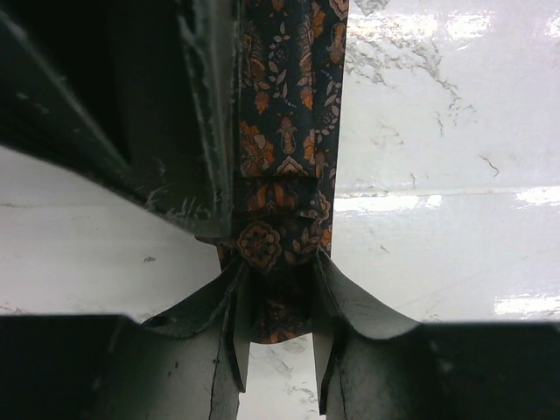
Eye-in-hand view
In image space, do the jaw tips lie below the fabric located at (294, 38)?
yes
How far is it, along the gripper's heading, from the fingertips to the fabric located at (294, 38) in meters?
about 0.047 m
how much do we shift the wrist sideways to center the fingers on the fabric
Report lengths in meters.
right by 0.005 m
